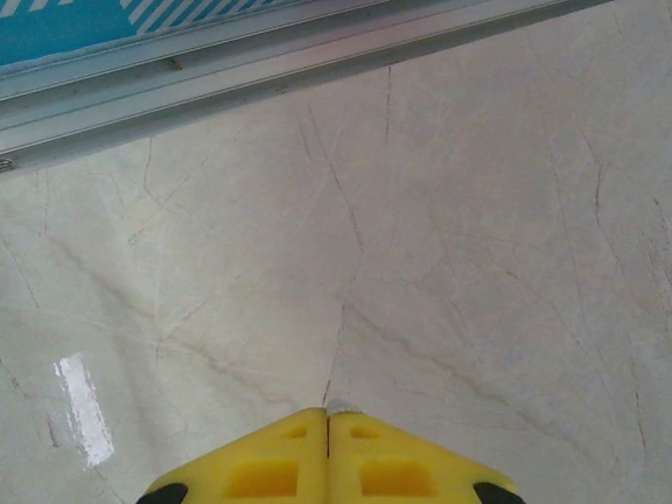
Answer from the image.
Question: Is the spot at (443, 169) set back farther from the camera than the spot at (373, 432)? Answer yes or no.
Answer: yes

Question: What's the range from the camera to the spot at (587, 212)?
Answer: about 207 millimeters

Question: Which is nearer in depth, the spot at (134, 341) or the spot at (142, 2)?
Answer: the spot at (134, 341)

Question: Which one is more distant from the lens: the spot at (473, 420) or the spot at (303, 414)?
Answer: the spot at (473, 420)

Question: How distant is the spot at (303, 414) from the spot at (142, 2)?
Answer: about 208 millimeters

